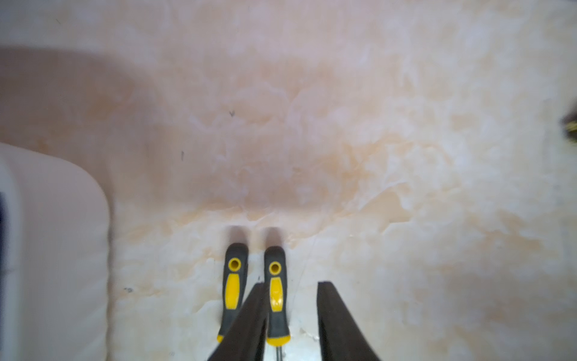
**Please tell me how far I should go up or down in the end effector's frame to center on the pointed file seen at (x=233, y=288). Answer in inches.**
The gripper should go 1.3 in down.

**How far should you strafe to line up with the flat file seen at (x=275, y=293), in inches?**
Approximately 0.4 in to the left.

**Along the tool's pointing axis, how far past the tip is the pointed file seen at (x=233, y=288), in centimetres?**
Something like 2.7 cm.

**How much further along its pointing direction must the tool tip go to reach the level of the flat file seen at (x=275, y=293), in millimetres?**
Close to 27 mm.

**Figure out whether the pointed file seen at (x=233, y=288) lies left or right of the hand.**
My answer: left.

